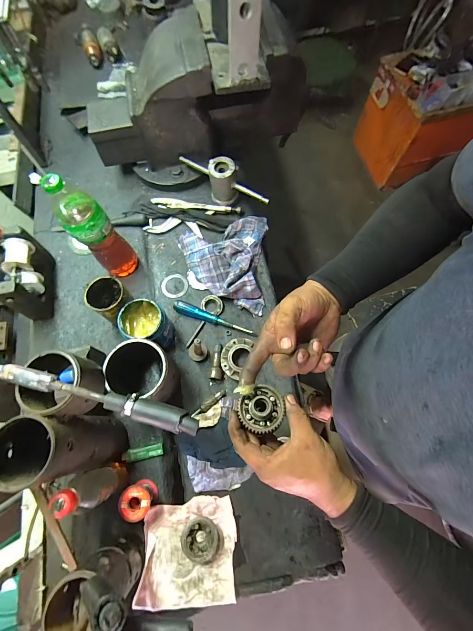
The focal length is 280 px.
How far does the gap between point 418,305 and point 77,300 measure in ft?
2.270

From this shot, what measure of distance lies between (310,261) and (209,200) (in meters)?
0.988

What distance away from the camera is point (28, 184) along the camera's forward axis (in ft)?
2.553

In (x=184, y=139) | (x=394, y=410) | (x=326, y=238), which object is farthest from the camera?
(x=326, y=238)

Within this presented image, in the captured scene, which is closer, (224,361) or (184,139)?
(224,361)

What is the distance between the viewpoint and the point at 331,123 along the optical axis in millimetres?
1924

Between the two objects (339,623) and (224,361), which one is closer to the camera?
(224,361)

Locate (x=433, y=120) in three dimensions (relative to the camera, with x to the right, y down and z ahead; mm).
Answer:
(899, -888, 1287)

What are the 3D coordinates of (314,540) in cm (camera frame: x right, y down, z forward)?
(14.1, 40.7, 51.1)

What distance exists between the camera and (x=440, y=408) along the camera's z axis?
0.867 ft

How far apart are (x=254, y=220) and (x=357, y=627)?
1530 mm

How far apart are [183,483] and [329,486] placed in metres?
0.343

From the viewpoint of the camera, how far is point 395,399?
314 mm

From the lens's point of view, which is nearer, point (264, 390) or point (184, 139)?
point (264, 390)

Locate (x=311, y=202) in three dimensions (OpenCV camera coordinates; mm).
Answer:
(443, -665, 1665)

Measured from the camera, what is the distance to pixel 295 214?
1.647 meters

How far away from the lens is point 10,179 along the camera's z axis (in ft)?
3.050

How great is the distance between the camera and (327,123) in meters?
1.917

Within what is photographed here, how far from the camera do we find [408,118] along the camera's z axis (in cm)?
137.3

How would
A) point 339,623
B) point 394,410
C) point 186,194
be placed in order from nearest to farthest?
point 394,410, point 186,194, point 339,623

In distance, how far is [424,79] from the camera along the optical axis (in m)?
1.287

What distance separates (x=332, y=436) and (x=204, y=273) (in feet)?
1.629

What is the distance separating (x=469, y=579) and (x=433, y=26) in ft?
9.104
